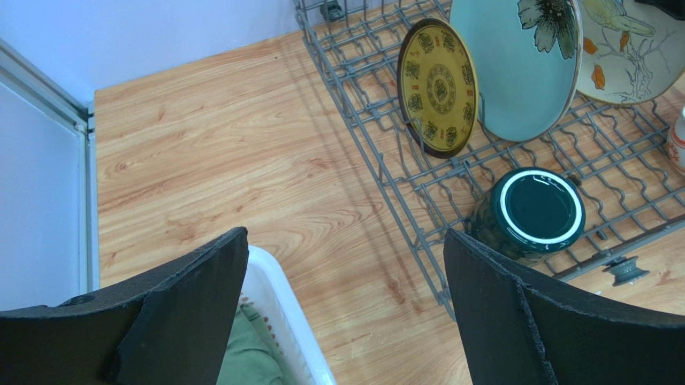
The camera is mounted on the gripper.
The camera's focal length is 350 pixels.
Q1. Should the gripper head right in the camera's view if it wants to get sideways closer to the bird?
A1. yes

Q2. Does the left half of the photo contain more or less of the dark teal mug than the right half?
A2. less

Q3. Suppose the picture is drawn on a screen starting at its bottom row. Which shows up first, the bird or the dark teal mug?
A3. the dark teal mug

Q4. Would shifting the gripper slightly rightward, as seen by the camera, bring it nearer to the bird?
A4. yes

